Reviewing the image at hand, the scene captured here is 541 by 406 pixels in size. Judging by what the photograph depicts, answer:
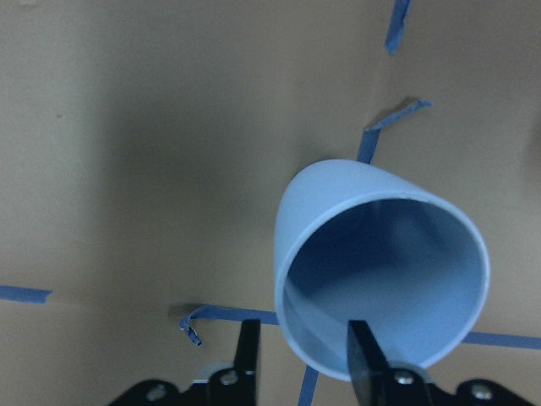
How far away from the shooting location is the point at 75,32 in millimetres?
202

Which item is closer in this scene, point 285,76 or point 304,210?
point 304,210

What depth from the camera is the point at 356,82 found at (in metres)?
0.221

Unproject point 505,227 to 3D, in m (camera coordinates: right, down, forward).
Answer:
(0.153, 0.015, 0.258)

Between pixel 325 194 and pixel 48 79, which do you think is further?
pixel 48 79

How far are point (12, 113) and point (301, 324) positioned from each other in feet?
0.619

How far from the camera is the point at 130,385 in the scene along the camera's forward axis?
0.271m

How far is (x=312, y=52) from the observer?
0.704ft

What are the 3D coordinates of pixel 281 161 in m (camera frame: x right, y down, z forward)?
(0.005, -0.026, 0.232)

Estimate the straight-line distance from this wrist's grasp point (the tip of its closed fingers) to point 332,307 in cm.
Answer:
3.7

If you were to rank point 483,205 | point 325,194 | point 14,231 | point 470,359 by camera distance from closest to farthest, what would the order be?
1. point 325,194
2. point 14,231
3. point 483,205
4. point 470,359

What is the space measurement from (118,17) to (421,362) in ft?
0.704

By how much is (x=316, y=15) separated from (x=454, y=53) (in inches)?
3.21

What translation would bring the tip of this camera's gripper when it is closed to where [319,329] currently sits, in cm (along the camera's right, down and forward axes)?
(0.8, -0.3, 1.2)

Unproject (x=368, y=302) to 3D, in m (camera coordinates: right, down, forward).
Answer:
(0.047, 0.048, 0.191)

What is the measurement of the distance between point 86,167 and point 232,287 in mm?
114

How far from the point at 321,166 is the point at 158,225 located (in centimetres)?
10.5

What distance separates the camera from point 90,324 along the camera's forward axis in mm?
254

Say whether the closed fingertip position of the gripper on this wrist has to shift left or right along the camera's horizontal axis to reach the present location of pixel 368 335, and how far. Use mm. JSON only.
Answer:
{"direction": "right", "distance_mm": 22}

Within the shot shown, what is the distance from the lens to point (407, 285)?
0.184 metres

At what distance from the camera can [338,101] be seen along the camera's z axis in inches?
8.82

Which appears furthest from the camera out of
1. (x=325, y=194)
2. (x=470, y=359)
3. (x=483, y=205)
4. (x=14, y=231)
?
(x=470, y=359)

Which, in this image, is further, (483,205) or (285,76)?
(483,205)

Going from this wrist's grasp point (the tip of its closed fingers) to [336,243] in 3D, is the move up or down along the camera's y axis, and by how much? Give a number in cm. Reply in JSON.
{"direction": "up", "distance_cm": 3.3}

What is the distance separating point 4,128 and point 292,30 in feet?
0.542

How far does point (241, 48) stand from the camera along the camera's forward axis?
211mm

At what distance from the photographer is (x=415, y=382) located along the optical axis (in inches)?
4.33
